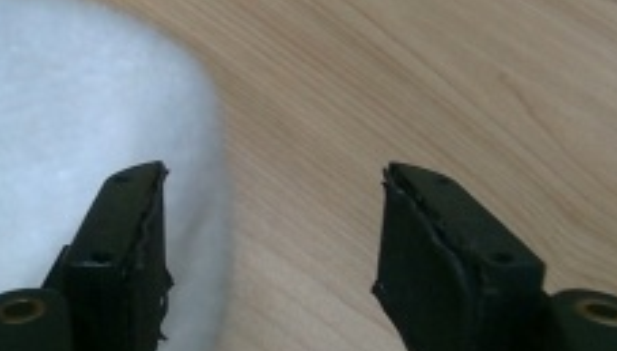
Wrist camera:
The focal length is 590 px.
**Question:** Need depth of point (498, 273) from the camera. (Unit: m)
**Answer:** ~0.073 meters

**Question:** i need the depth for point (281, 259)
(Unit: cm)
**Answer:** ~17.9 centimeters

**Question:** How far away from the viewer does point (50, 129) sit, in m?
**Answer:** ~0.170 meters

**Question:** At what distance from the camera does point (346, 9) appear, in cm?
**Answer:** ~21.0 centimeters

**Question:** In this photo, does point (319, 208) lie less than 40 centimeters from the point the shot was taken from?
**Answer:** yep

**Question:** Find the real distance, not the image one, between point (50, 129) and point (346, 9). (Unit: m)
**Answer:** ~0.108 meters

